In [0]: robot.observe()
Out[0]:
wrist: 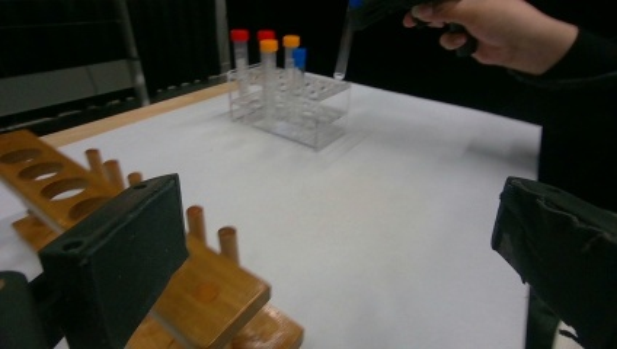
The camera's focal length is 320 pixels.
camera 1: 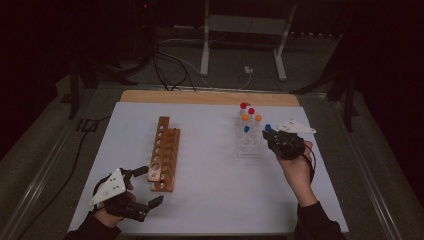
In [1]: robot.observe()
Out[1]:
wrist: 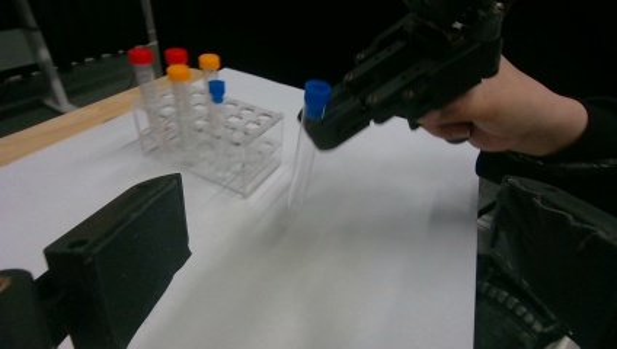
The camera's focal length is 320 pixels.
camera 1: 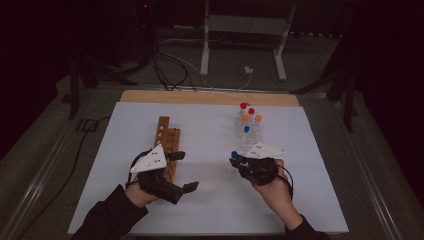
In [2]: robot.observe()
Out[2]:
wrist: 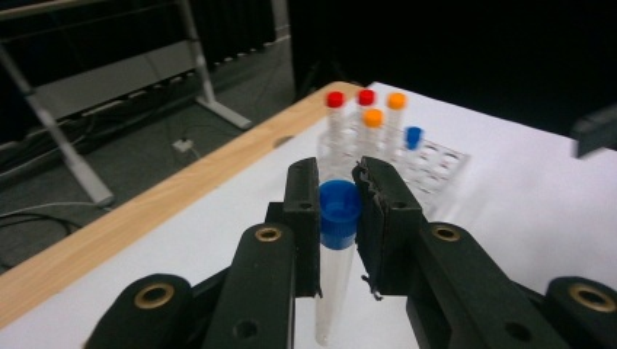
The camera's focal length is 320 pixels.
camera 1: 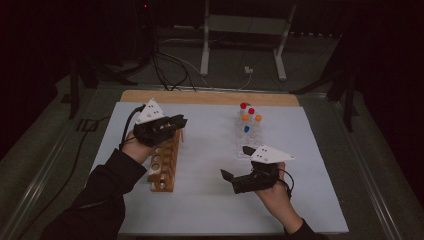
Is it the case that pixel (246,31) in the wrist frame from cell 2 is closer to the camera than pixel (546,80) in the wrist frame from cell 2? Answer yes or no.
No
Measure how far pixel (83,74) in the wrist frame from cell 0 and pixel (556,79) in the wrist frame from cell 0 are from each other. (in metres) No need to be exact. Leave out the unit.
1.9
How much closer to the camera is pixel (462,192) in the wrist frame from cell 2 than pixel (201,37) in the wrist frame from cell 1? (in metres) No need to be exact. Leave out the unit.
1.0
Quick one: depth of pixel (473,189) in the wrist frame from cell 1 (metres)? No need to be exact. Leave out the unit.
0.4
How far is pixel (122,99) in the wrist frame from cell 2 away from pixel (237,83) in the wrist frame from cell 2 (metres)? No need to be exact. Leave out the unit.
0.7
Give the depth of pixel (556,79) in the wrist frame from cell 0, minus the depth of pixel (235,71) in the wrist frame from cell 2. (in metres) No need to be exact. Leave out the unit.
-1.9
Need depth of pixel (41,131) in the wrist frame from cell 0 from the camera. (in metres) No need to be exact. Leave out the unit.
1.7
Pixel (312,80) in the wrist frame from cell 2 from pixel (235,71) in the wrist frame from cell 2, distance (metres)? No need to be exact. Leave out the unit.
0.9
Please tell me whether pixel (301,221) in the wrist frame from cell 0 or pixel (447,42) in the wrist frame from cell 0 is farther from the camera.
pixel (447,42) in the wrist frame from cell 0
